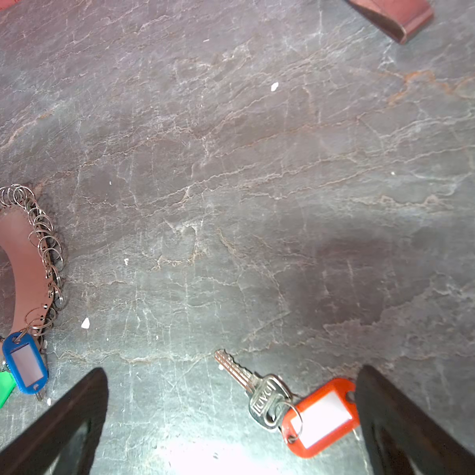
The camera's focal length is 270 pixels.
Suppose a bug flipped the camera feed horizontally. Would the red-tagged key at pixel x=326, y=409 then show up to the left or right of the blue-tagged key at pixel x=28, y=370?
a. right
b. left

b

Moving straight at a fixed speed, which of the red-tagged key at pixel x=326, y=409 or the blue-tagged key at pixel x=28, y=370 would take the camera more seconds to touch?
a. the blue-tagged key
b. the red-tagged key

a

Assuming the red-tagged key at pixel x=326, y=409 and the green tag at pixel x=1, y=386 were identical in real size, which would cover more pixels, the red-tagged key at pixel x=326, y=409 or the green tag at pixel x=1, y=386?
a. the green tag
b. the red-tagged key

b

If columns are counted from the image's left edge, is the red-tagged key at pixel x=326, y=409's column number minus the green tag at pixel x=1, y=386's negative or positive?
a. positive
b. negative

a

